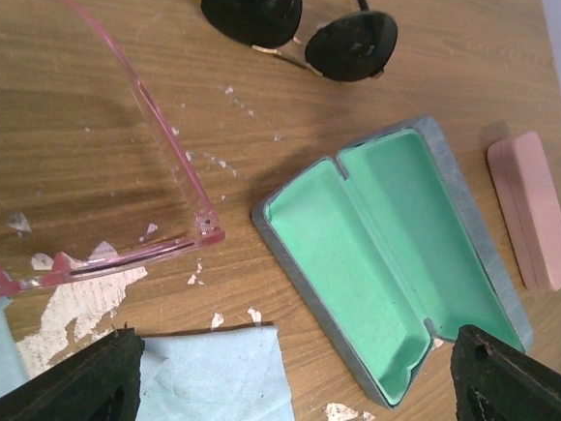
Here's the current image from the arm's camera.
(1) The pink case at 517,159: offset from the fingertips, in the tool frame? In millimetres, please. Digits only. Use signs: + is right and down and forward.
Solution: 217, 36, 282
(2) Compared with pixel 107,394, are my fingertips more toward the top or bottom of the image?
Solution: top
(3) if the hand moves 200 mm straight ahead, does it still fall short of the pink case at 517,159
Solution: yes
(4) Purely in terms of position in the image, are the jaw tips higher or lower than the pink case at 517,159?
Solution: lower
